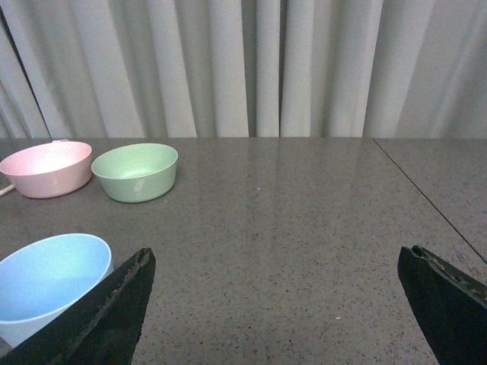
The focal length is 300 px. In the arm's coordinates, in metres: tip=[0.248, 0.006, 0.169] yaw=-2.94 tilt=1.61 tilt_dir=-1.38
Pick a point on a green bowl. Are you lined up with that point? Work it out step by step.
Green bowl: pixel (134, 180)
Spot straight below the gripper: below the image
Gap right in the image ~ -0.149 m
Gap up in the image ~ 0.262 m
Image right, in the arm's axes = (cos(yaw), sin(yaw)) = (cos(-2.94), sin(-2.94)) = (-0.980, -0.200)
Image up, in the arm's axes = (-sin(yaw), cos(yaw)) = (0.200, -0.980)
Move = gap right * image right + gap up * image up = -0.149 * (-0.980, -0.200) + 0.262 * (0.200, -0.980) = (0.198, -0.227) m
New position = tip + move = (0.248, 0.006) + (0.198, -0.227) = (0.446, -0.221) m
Distance to move = sqrt(0.198**2 + (-0.227)**2) = 0.301 m
Lined up (within 0.02 m)? 0.301 >= 0.02, so no
